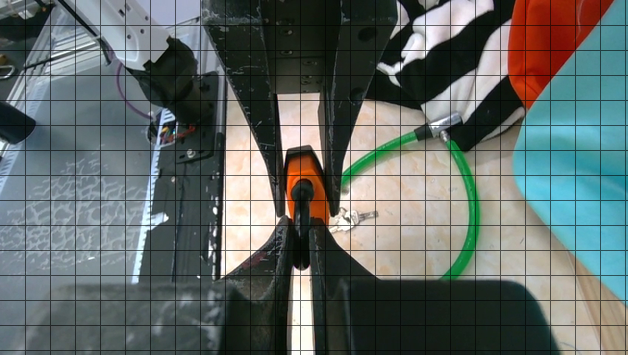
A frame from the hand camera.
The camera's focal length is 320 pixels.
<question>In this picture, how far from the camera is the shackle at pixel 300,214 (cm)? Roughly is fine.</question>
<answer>~14 cm</answer>
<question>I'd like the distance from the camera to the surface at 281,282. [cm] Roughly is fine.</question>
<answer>~8 cm</answer>
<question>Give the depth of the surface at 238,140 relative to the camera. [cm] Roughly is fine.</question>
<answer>~53 cm</answer>
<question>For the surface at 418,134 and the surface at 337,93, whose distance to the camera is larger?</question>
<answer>the surface at 418,134</answer>
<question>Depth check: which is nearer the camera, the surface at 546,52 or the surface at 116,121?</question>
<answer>the surface at 546,52</answer>
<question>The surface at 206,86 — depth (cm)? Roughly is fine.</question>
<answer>~60 cm</answer>
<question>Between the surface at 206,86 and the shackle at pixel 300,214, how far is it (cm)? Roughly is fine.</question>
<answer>~53 cm</answer>
